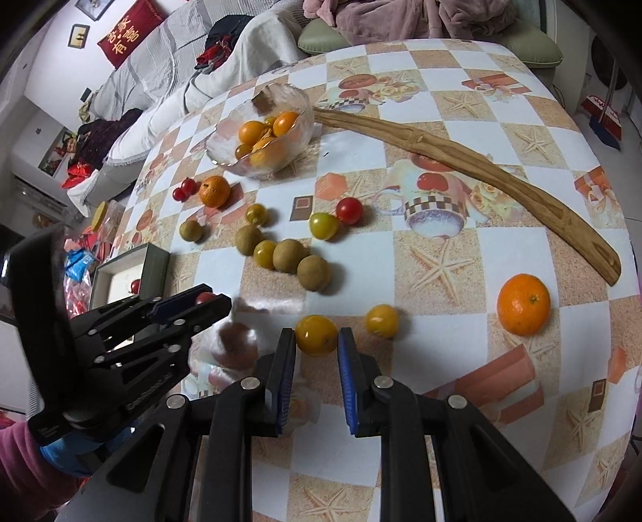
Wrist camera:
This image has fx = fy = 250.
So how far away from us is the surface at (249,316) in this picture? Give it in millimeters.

About 199 millimeters from the camera.

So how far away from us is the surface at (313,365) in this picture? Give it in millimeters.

About 167 millimeters from the camera.

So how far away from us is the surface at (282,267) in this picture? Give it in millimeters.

About 180 millimeters from the camera.

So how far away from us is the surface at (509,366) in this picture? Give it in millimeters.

About 115 millimeters from the camera.

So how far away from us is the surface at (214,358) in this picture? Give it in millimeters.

About 200 millimeters from the camera.

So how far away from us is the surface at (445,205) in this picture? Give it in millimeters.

About 165 millimeters from the camera.

